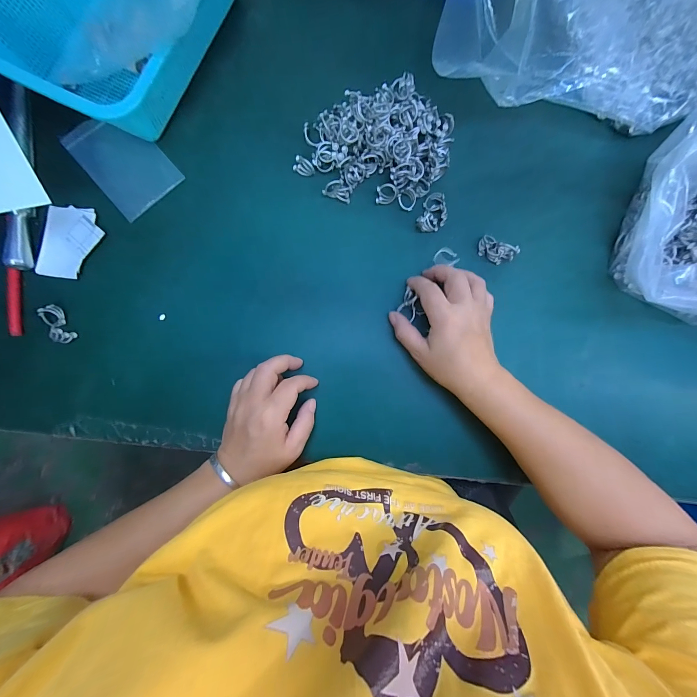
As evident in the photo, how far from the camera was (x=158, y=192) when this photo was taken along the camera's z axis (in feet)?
1.114

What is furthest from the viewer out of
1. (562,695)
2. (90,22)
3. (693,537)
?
(90,22)

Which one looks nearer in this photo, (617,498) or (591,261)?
(617,498)

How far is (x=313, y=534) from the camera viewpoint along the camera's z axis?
0.187m

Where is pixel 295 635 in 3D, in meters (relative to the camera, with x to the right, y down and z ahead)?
(-0.024, 0.127, 0.132)

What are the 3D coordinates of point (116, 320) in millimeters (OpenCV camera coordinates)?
(-259, -31, 333)

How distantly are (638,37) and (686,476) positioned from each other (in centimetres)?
48.6

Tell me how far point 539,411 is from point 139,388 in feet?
1.351

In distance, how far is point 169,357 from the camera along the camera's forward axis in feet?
1.102

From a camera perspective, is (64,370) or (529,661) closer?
(529,661)

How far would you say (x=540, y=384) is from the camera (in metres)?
0.337

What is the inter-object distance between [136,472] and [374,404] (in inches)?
49.53

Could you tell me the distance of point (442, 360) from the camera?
0.292 metres

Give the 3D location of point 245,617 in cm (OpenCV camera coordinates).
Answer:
(-4.5, 11.8, 13.1)

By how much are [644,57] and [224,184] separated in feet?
1.582

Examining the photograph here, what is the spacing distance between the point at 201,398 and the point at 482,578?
301 mm

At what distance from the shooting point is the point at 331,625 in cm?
14.5

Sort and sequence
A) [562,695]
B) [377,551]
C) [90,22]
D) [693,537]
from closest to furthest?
[562,695], [377,551], [693,537], [90,22]

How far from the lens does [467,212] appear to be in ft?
1.157

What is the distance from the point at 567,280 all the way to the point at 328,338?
11.23 inches

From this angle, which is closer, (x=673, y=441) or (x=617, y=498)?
(x=617, y=498)

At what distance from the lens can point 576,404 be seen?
33.5cm

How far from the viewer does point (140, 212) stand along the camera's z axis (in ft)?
1.106
